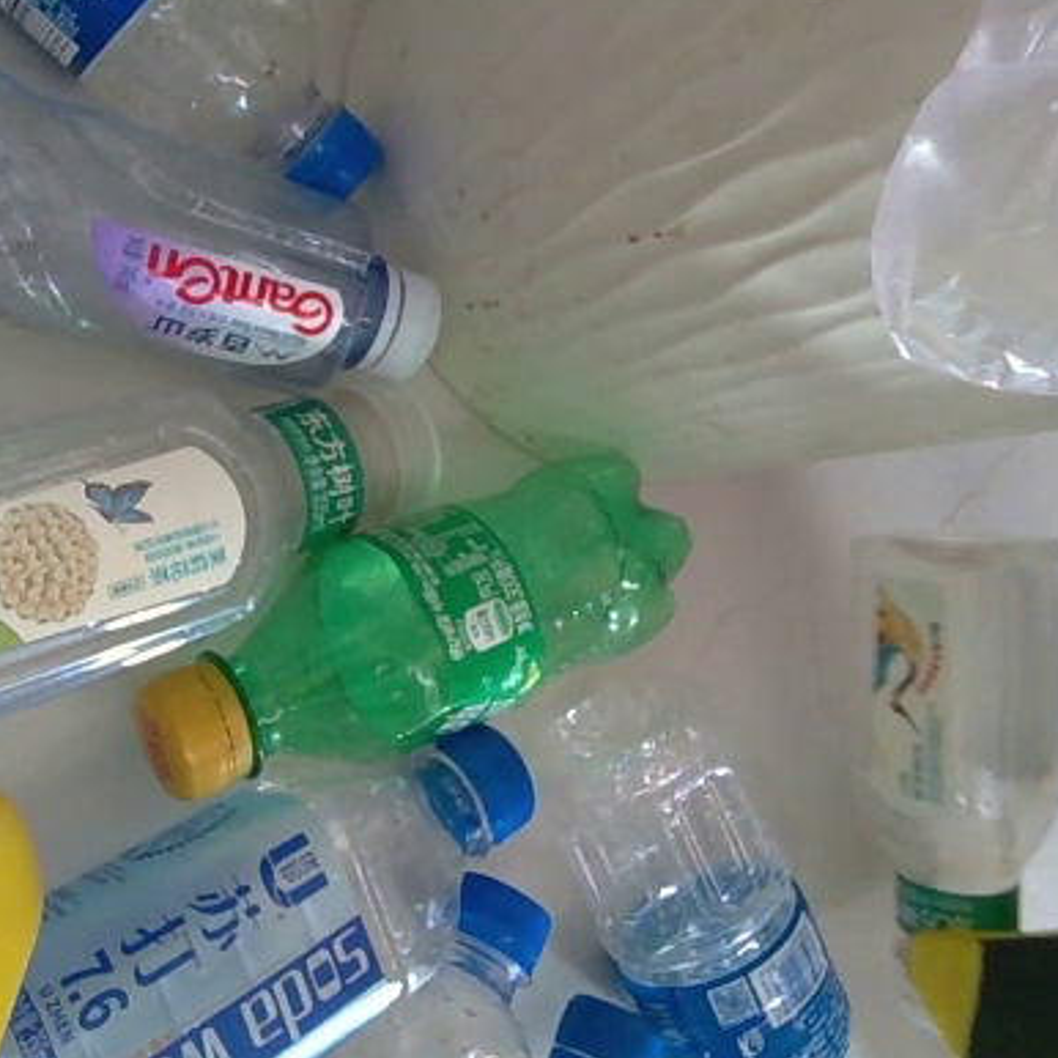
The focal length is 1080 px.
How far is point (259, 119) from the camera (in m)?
0.29
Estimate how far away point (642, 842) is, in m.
0.35
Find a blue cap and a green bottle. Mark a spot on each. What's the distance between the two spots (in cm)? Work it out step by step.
Blue cap: pixel (343, 152), depth ≈ 30.2 cm
Green bottle: pixel (417, 626), depth ≈ 26.3 cm
Gap in the image plane ≈ 12.9 cm
Depth gap = 30.2 - 26.3 = 3.9 cm
Distance = sqrt(gap in the image plane^2 + depth gap^2) = sqrt(12.9^2 + 3.9^2) = 13.5 cm
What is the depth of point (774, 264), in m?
0.23
